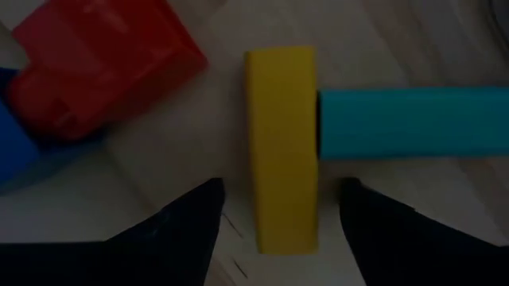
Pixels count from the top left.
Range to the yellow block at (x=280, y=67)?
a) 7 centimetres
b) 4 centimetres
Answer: a
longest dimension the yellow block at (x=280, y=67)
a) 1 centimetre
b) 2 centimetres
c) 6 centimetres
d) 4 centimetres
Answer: c
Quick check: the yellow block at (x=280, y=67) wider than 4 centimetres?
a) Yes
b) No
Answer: b
